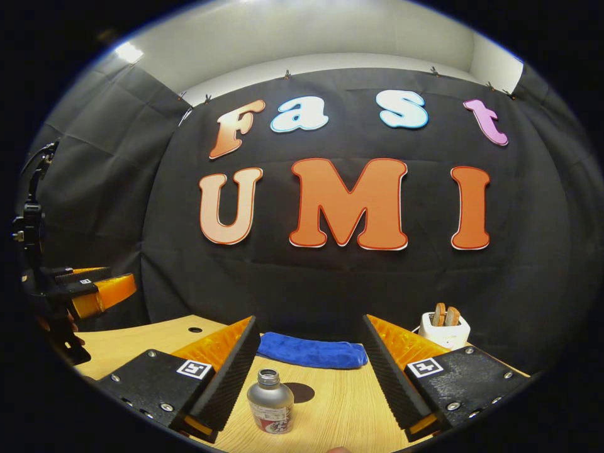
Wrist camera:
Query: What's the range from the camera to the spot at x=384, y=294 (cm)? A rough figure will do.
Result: 49 cm
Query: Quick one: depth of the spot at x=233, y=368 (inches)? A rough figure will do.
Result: 3 in
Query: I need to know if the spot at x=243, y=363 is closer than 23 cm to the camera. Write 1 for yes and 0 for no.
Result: 1
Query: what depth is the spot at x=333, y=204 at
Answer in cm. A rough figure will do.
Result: 54 cm
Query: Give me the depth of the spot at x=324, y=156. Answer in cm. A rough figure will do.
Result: 59 cm
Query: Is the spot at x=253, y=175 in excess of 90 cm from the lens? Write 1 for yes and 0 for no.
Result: 0
